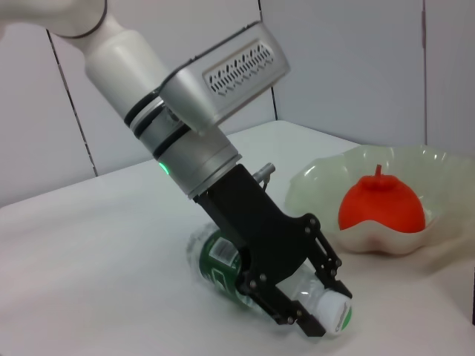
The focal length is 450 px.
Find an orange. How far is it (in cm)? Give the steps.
Position in the image: (381, 207)
Edge pixels: (344, 196), (419, 200)
Apparent size = √((419 − 344)² + (200 − 196)²) = 75 px
Real size ≈ 7.6 cm
Depth = focal length × real size / apparent size = 450 × 7.6 / 75 = 45.6 cm
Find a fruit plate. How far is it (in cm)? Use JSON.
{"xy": [323, 185], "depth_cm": 58.6}
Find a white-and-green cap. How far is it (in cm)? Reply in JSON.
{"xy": [335, 314], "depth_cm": 34.9}
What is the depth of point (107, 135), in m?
0.856
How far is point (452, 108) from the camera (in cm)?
60.6
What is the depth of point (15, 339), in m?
0.454
